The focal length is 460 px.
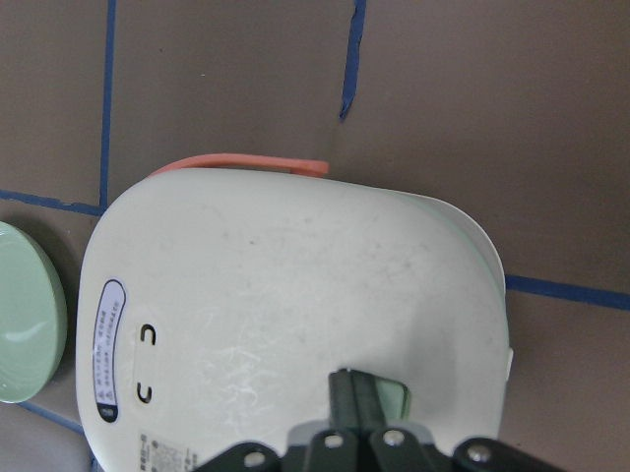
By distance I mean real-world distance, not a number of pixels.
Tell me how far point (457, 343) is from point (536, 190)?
18.8 cm

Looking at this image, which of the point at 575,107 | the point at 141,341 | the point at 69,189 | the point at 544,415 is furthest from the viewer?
the point at 69,189

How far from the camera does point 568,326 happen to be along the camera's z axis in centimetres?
29.2

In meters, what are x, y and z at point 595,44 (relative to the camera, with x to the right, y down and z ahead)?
(0.168, -0.116, 0.275)

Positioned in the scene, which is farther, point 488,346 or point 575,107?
point 575,107

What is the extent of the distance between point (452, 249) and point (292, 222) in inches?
2.18

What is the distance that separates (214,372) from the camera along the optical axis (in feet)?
0.574

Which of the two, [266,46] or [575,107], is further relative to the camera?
[266,46]

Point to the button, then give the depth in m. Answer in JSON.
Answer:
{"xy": [392, 398], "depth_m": 0.149}

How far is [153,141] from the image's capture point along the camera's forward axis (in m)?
0.419

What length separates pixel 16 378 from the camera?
0.517m

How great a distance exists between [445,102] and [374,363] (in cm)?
22.0

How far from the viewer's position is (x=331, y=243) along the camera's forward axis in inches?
6.19

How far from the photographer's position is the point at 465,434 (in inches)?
5.90

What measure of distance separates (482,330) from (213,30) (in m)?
0.341

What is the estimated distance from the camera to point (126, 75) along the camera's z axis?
1.396ft

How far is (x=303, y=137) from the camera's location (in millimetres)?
357

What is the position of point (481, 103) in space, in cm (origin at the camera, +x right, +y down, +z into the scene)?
(10.9, -8.8, 30.3)
